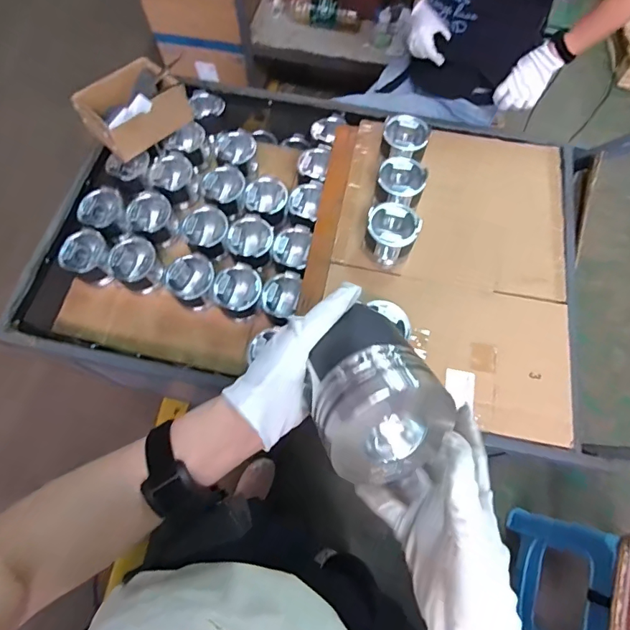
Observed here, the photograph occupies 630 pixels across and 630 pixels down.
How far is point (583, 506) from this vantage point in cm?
144.4

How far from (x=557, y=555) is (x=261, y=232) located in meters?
1.31

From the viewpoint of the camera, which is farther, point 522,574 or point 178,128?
point 522,574

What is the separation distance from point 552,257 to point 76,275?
3.306 feet

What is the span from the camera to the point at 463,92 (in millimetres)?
1074

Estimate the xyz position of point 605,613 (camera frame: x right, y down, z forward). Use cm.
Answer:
(56.7, 57.9, 87.5)

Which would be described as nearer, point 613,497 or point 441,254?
point 441,254

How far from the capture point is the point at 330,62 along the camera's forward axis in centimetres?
157.4

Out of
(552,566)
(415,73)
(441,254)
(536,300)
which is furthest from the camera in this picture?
(552,566)

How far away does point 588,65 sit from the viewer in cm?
140.7

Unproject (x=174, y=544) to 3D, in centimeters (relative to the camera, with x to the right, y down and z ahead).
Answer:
(-11.0, 17.9, 36.2)

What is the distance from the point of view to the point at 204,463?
13.99 inches

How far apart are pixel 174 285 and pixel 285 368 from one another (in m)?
0.65

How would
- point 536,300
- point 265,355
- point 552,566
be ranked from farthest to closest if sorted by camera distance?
point 552,566
point 536,300
point 265,355

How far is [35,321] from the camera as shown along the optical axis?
0.95 m

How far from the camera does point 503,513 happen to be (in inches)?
54.60

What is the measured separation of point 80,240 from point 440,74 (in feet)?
3.07

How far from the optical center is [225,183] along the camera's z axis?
1.02 metres

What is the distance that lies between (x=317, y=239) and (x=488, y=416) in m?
0.48

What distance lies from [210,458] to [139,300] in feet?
2.47

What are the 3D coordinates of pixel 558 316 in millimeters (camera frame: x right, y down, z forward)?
(470, 1, 839)

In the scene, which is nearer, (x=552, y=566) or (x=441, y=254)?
(x=441, y=254)

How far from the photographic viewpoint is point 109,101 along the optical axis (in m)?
0.99
